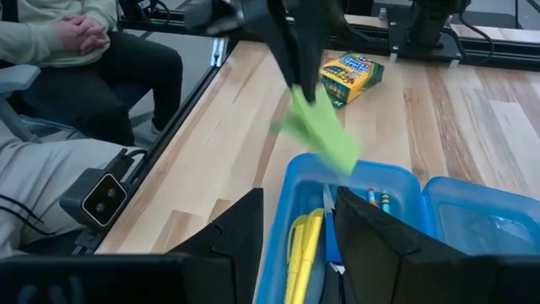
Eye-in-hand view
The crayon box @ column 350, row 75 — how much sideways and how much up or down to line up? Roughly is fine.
Right 11cm, up 2cm
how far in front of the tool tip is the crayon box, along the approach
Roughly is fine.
35cm
